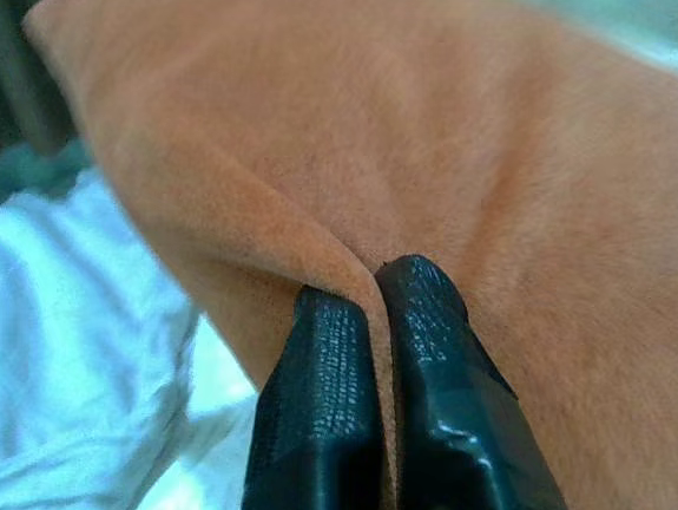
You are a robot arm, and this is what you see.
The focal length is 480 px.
[request] Is it the spot at 493,71 or the spot at 157,328 that's farther from the camera?
[reply] The spot at 157,328.
[request] Range to the spot at 247,332?
[reply] About 10.5 centimeters.
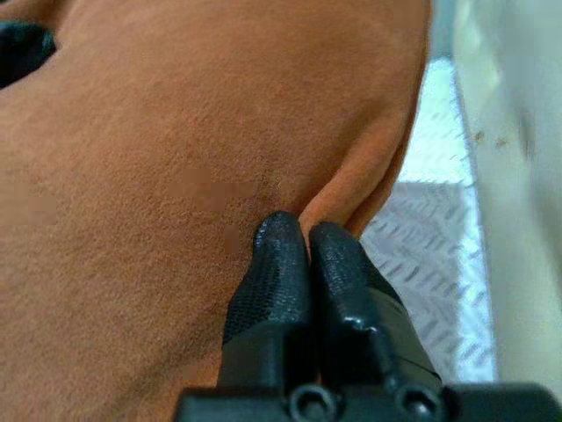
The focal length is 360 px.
[request] Is it the spot at 184,134 or the spot at 343,260 that's farther from the camera?
[reply] The spot at 184,134.
[request] Range to the spot at 351,270?
[reply] About 7.0 centimeters.
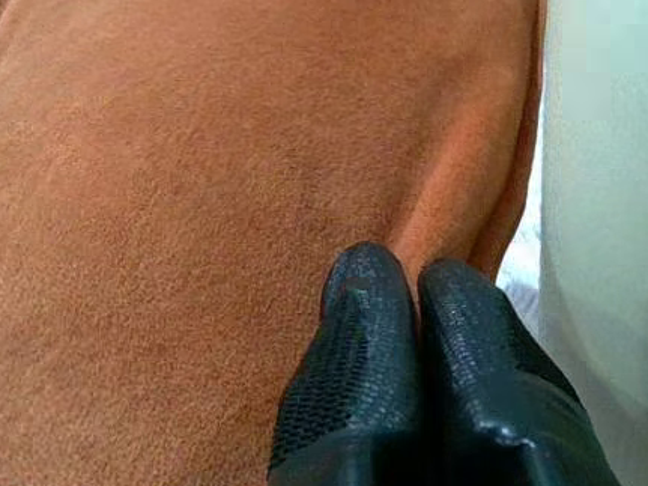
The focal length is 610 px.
[request] Is it the spot at 498,98 or the spot at 456,246 that's farther from the camera?
[reply] The spot at 498,98.
[request] Range to the spot at 68,65?
[reply] About 15.2 centimeters.
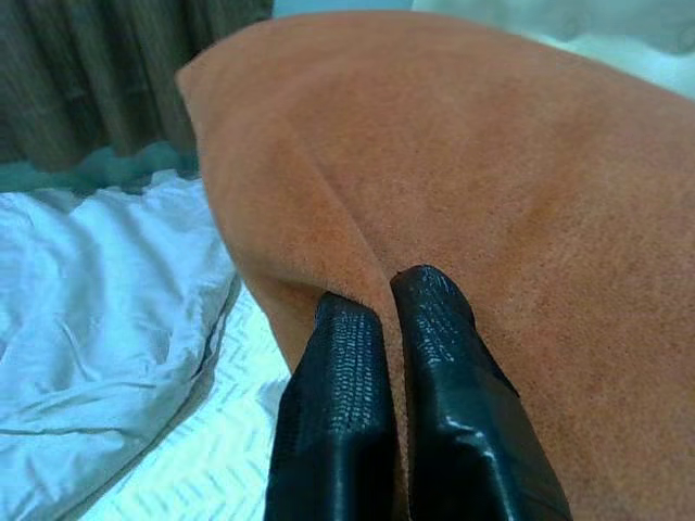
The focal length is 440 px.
[request] Is it the spot at 88,491 or the spot at 341,253 that's farther from the camera?
[reply] The spot at 88,491.
[request] Range to the spot at 212,21?
[reply] About 84.3 centimeters.
